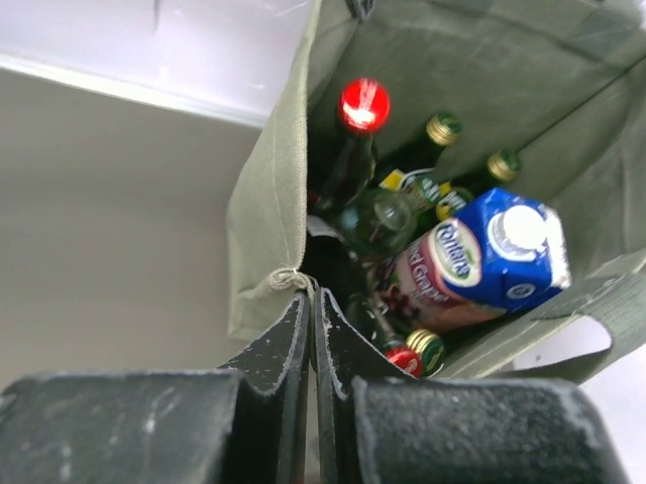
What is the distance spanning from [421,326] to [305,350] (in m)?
0.24

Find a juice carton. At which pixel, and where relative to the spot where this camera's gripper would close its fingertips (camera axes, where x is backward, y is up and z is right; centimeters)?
[485, 257], offset (-10.4, 1.2, 10.8)

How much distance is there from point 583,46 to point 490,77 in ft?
0.22

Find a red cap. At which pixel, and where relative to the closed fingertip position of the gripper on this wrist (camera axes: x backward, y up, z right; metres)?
(363, 104), offset (-0.106, 0.111, 0.030)

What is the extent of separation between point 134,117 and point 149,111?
0.064 feet

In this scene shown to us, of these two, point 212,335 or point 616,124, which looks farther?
point 212,335

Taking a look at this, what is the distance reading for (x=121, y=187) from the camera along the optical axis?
401 millimetres

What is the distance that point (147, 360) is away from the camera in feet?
1.12

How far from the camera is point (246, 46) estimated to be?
1.577 feet

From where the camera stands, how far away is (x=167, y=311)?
367mm

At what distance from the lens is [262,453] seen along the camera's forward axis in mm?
45

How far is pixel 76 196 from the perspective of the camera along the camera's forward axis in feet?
1.24

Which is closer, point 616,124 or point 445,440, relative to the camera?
point 445,440

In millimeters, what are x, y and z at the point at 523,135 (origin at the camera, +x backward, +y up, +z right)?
(-370, 104, 189)

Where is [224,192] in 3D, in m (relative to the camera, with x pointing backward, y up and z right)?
(-0.444, 0.060, -0.110)

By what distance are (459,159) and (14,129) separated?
442 millimetres

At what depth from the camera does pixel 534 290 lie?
25.5 cm

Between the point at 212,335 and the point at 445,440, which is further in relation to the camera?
the point at 212,335

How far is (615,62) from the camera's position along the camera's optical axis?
300 millimetres
